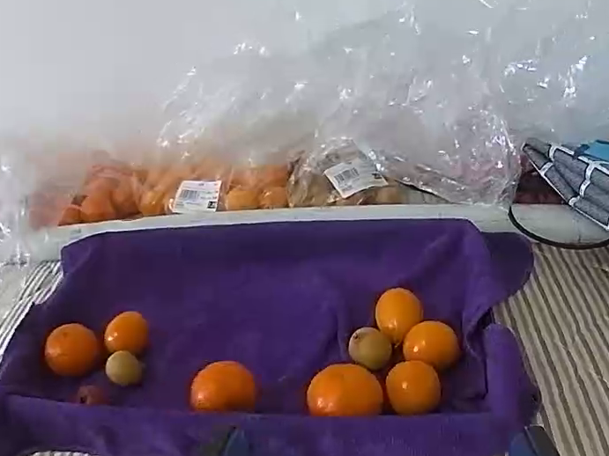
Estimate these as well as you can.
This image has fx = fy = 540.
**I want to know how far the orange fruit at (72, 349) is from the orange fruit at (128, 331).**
I'd say 4.4 centimetres.

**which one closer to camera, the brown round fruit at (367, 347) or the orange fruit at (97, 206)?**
The brown round fruit, by the look of it.

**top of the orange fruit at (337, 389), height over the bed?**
Its top is 4.0 centimetres up.

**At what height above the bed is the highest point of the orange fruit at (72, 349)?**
Its top is 3.5 centimetres up.

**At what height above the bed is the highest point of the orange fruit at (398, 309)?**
Its top is 3.4 centimetres up.

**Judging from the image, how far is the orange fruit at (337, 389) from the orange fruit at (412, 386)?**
Somewhere around 4.2 centimetres.

